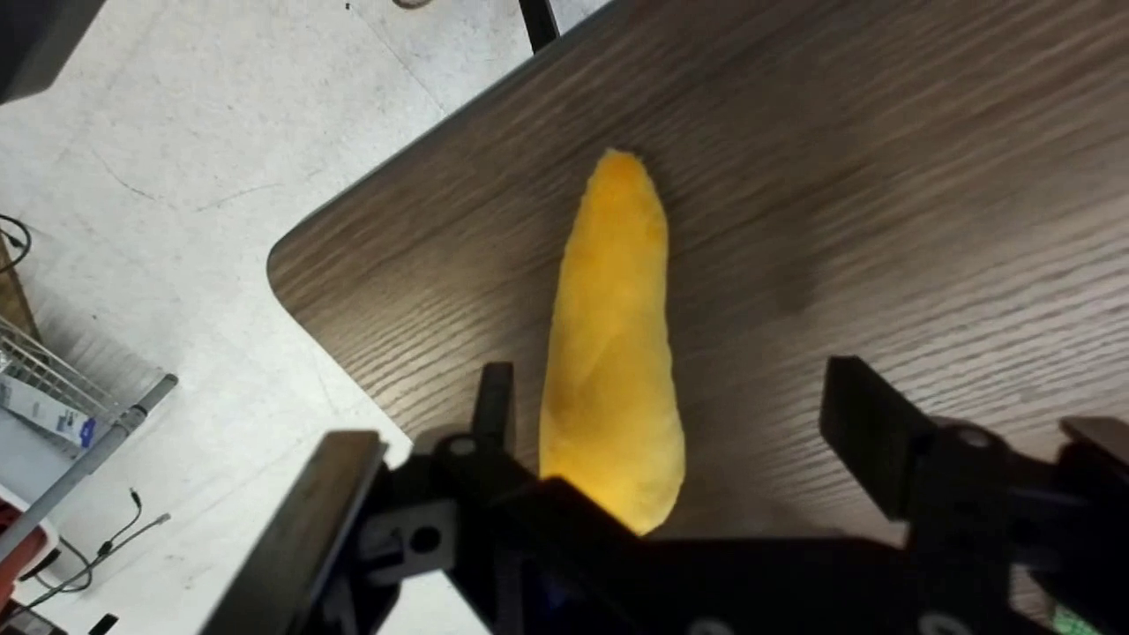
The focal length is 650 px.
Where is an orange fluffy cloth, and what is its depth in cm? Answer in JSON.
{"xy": [613, 444], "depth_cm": 15.7}
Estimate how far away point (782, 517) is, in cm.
22.7
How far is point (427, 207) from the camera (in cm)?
17.7
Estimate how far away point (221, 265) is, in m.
1.086
